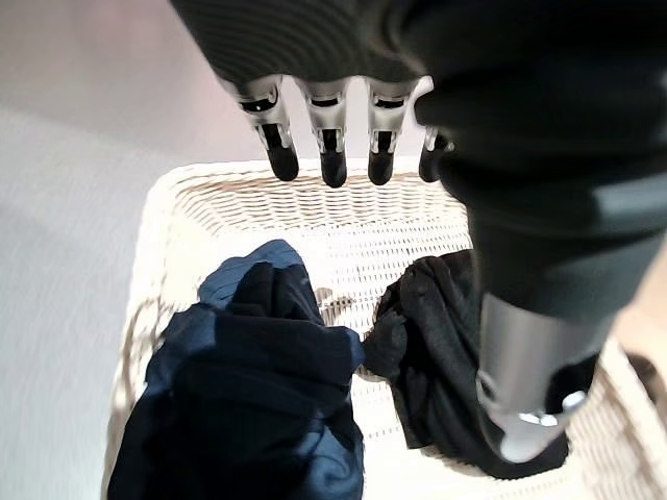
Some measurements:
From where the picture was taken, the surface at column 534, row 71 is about 4.5 centimeters away.
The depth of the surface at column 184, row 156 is 42.1 centimeters.
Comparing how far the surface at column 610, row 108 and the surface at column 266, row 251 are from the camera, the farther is the surface at column 266, row 251.
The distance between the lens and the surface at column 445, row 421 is 23.4 centimeters.
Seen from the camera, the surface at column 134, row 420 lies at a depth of 17.2 centimeters.
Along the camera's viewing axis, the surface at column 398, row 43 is 5.7 centimeters out.
